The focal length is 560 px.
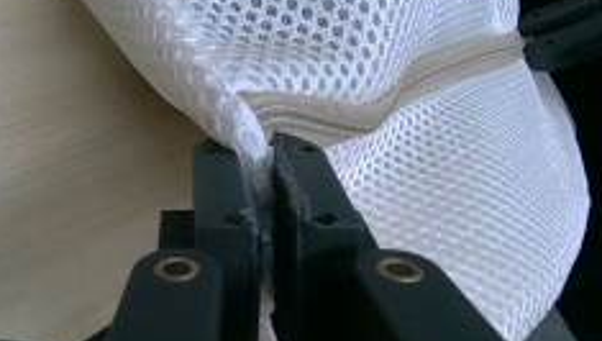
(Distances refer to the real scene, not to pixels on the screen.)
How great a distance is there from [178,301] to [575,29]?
0.998ft

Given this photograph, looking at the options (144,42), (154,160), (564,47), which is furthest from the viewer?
(564,47)

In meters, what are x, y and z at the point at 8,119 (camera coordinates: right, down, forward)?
(-0.080, -0.014, 0.141)

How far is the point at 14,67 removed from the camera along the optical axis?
14.6 centimetres

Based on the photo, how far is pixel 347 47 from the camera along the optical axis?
16.1cm

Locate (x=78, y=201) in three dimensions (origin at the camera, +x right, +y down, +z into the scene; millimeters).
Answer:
(-62, 9, 147)

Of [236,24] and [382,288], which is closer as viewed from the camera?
[382,288]

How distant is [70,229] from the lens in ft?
0.468

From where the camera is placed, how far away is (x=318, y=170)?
9.8cm

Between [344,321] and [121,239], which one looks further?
[121,239]

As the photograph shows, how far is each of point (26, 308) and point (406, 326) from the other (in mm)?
102

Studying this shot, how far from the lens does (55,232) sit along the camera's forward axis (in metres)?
0.139

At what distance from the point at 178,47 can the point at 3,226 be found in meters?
0.064

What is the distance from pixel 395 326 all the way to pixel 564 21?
0.299 m

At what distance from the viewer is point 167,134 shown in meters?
0.177

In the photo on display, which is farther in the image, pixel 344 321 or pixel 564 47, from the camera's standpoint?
pixel 564 47

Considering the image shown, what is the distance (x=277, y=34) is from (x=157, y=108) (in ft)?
0.160

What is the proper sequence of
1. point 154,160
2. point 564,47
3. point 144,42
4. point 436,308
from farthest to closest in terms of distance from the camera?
1. point 564,47
2. point 154,160
3. point 144,42
4. point 436,308

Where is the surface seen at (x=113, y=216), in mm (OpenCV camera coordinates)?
(-54, 13, 154)

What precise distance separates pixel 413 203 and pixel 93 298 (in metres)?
0.106

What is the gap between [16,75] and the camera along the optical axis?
146mm

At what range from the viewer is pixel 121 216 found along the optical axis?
0.155 m

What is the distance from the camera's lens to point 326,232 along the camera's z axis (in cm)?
8.1
